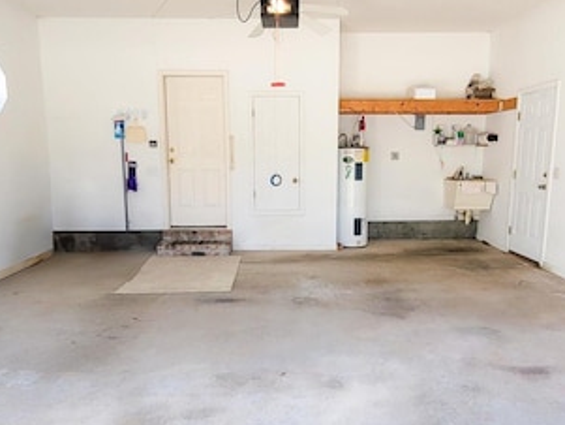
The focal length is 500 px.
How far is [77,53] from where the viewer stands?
6551mm

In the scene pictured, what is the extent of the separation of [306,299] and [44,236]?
3.85 meters

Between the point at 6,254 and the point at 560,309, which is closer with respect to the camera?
the point at 560,309

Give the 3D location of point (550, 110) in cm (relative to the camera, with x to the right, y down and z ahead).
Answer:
(300, -113, 557)

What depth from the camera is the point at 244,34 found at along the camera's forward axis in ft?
21.2

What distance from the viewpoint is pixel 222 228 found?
6.78 m

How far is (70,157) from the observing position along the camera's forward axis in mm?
6712

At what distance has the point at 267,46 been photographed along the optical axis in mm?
6481

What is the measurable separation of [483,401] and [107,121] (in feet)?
18.6

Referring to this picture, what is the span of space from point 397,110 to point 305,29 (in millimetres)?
1585

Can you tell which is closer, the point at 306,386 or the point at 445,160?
the point at 306,386

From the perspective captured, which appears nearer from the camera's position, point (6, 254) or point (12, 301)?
point (12, 301)

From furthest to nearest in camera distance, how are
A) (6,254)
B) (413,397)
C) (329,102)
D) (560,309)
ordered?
1. (329,102)
2. (6,254)
3. (560,309)
4. (413,397)

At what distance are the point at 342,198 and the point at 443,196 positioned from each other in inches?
64.7

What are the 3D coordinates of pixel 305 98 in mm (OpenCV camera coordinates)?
(297, -1474, 6575)

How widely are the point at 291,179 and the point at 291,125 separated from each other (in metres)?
0.71

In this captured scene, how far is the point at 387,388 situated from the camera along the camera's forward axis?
288cm

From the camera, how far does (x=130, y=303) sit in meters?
4.51

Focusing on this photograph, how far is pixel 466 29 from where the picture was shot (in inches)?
273

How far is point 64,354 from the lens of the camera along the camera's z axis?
3.40 m

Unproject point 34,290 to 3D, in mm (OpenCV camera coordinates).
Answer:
(-2447, 777, 4956)

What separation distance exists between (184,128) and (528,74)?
4.37 metres

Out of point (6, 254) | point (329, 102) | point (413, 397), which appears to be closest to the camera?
point (413, 397)
